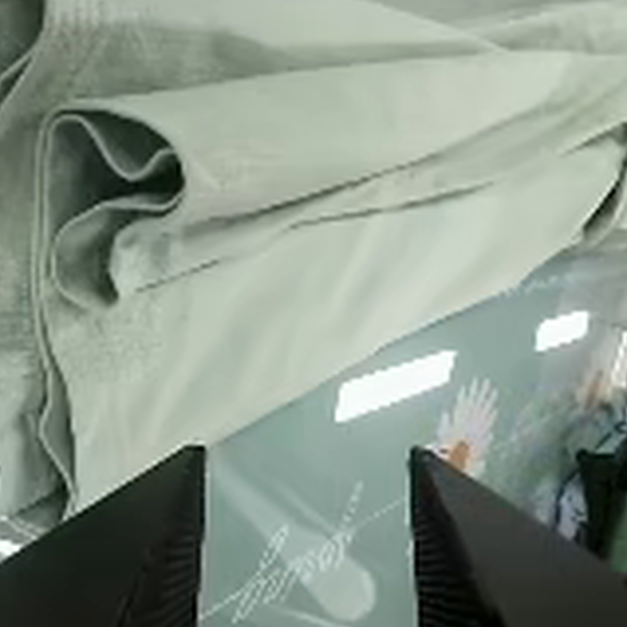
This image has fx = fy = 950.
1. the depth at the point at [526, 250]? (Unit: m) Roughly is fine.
0.55 m.
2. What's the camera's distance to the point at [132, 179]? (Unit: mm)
250 mm.
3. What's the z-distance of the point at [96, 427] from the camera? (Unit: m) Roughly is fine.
0.28 m.
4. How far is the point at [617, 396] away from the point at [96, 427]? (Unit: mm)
716 mm.
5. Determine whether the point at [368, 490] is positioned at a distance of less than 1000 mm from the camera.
Yes.
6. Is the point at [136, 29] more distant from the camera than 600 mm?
No.
